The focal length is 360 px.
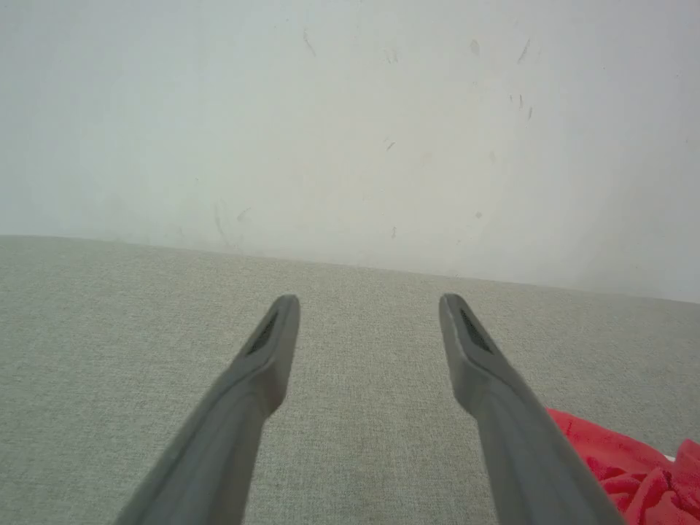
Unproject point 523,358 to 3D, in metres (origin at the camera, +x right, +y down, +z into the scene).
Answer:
(0.147, 0.082, 0.297)

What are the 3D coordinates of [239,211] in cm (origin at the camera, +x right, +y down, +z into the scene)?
(-16.2, -7.3, 54.3)

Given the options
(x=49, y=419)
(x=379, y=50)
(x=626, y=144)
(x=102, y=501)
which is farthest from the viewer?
(x=626, y=144)

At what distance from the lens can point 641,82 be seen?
432mm

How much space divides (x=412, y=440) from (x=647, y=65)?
0.55 m

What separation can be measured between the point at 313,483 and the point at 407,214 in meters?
0.41

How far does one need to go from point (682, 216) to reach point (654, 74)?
0.25 metres

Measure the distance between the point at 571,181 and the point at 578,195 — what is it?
2.8cm

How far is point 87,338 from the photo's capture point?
0.27m

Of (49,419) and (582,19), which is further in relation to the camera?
(582,19)

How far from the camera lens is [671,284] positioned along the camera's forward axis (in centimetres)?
60.2

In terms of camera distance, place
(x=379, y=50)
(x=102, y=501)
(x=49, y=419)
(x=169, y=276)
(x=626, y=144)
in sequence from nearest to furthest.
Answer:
(x=102, y=501), (x=49, y=419), (x=169, y=276), (x=379, y=50), (x=626, y=144)

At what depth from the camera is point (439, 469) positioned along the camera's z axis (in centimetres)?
20.4

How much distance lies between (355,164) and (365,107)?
7.6cm

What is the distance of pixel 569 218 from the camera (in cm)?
53.7

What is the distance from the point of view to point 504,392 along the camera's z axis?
0.226 ft

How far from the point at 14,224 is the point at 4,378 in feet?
1.46

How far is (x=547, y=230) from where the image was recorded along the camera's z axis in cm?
54.9

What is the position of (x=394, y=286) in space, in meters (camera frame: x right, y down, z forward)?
(0.047, 0.027, 0.390)

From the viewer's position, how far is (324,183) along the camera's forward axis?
51.8 cm

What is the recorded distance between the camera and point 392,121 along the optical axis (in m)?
0.47

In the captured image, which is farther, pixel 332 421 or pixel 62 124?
pixel 62 124
